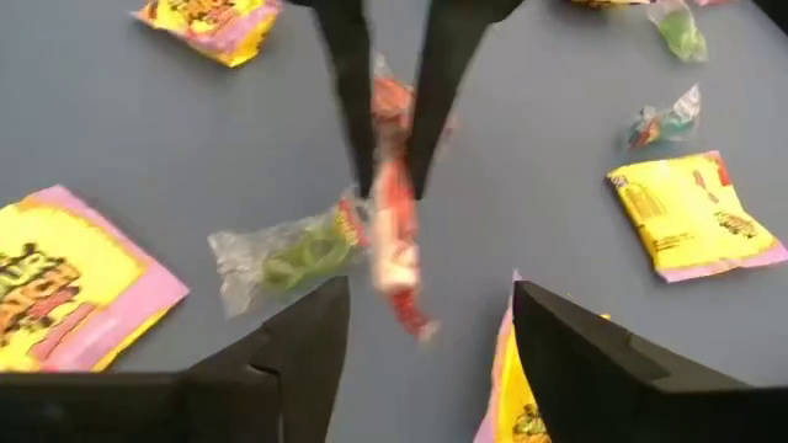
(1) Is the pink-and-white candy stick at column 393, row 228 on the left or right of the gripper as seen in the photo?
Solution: Left.
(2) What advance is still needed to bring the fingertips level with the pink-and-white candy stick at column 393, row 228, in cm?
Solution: 0.6 centimeters.
